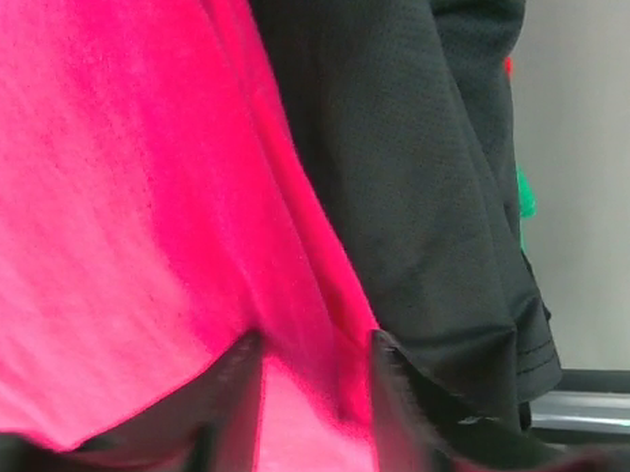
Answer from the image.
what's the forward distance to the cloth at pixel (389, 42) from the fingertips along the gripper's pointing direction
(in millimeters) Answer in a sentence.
Projected onto the approach axis, the distance from the fingertips to the cloth at pixel (389, 42) comes to 37 mm.

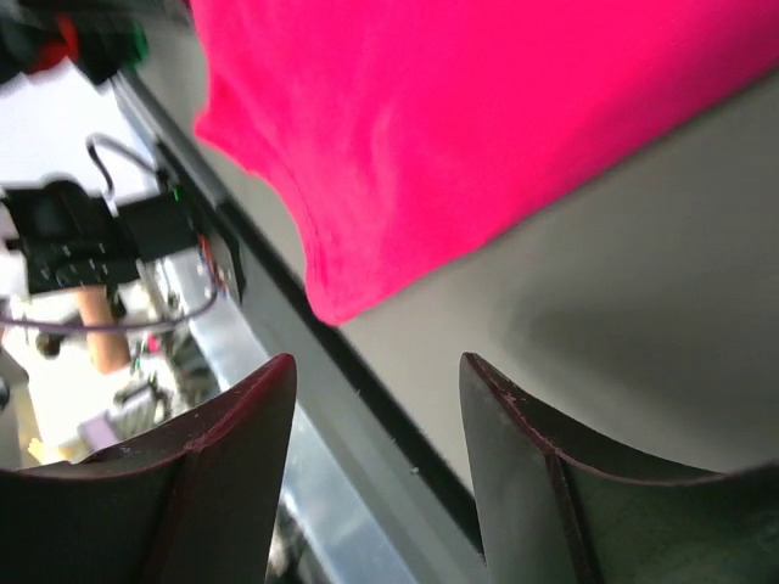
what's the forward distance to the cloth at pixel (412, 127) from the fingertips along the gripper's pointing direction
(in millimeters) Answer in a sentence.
Projected onto the approach axis, the distance from the fingertips to the cloth at pixel (412, 127) comes to 48 mm.

